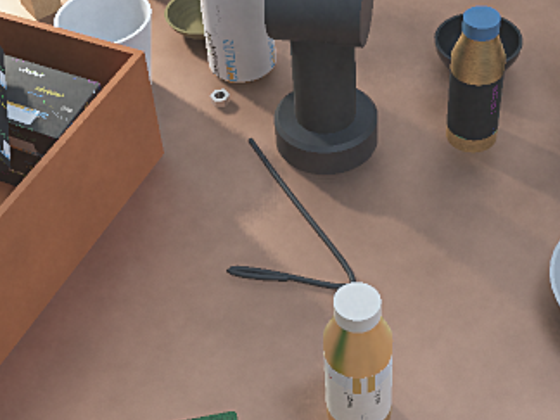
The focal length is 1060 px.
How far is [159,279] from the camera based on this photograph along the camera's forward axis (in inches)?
34.16

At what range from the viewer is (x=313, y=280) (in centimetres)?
85.1

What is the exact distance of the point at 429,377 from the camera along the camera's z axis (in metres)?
0.791

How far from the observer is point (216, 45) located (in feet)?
3.256

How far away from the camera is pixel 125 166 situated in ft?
2.974

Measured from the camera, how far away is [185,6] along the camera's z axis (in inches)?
43.10

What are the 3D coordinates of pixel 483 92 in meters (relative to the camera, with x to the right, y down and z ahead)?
(0.170, -0.098, 0.890)

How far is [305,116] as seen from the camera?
0.913m

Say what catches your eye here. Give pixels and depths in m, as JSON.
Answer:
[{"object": "bottle", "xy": [476, 82], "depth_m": 0.882}]

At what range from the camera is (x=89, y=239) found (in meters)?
0.887
